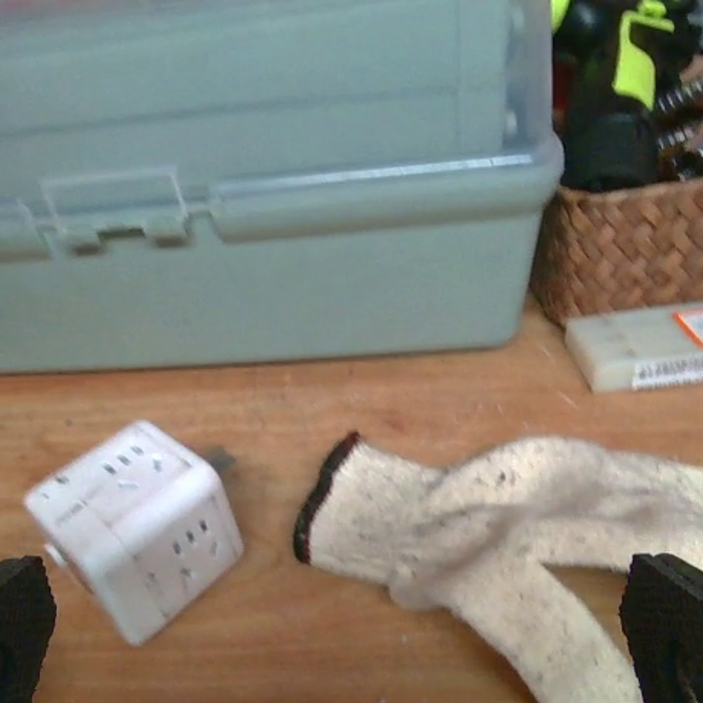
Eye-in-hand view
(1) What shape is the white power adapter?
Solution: Cube
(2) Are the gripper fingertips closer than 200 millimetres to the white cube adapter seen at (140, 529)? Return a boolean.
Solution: True
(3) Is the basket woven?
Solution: Yes, it is woven
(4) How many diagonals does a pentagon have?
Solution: Five diagonals
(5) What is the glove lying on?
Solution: A wooden surface
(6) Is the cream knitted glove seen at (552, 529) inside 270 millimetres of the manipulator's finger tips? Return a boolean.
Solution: True
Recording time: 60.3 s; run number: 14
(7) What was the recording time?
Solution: The recording time was 60.3 s.
